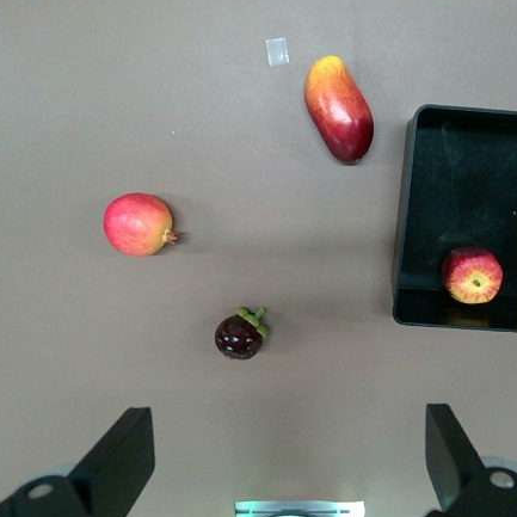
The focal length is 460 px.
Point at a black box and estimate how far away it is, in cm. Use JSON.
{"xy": [462, 177], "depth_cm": 58.2}
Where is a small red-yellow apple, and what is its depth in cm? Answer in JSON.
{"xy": [472, 274], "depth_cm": 54.9}
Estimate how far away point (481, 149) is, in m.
0.57
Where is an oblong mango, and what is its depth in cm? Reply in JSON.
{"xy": [340, 109], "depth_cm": 51.6}
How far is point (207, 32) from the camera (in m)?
0.55
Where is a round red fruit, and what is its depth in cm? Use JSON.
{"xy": [139, 222], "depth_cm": 53.8}
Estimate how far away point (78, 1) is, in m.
0.54
